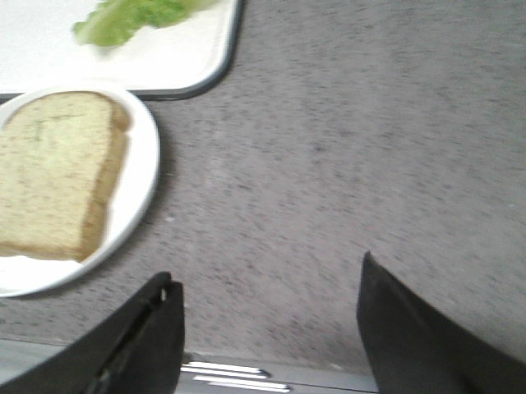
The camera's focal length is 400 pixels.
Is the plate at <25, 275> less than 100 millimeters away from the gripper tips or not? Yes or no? No
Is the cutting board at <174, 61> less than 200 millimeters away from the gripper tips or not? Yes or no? No
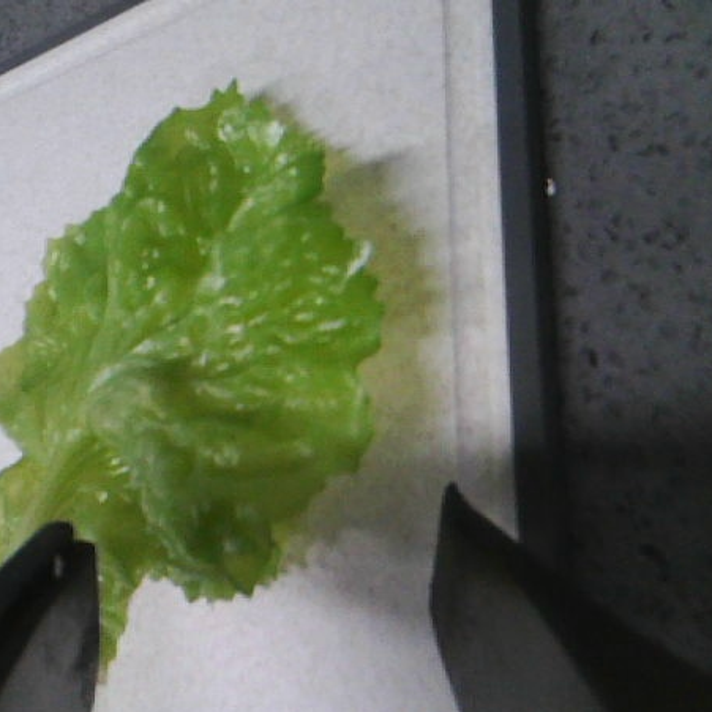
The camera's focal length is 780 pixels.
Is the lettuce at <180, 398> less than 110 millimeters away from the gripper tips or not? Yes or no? Yes
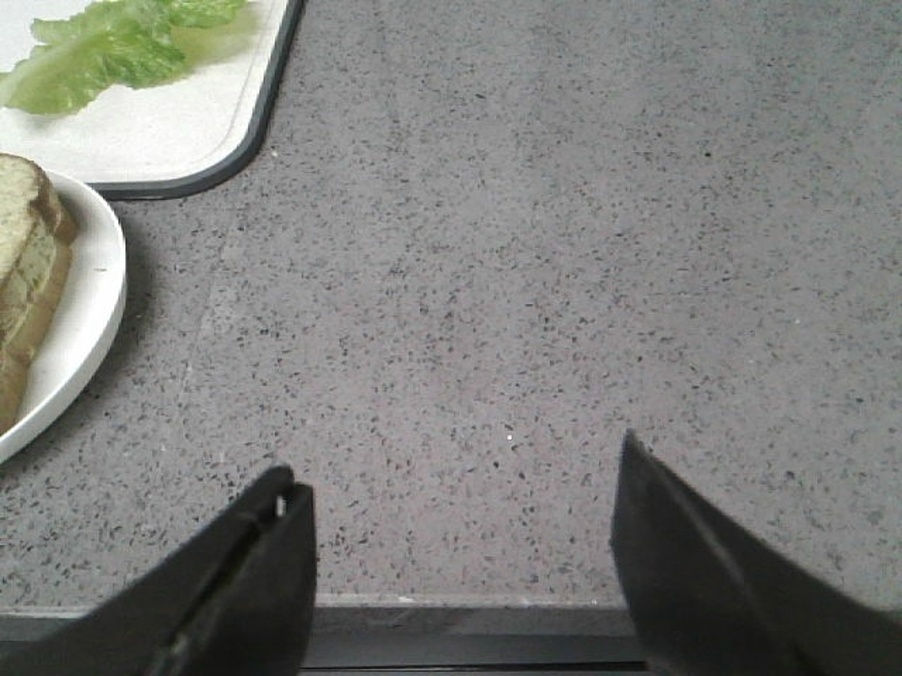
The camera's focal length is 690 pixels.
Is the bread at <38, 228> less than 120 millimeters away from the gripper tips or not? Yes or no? No
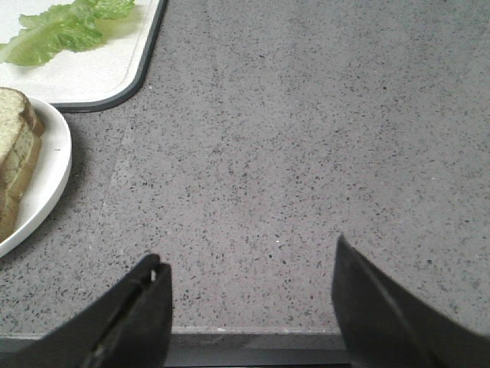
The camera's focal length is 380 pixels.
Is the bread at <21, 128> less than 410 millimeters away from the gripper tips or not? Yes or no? Yes
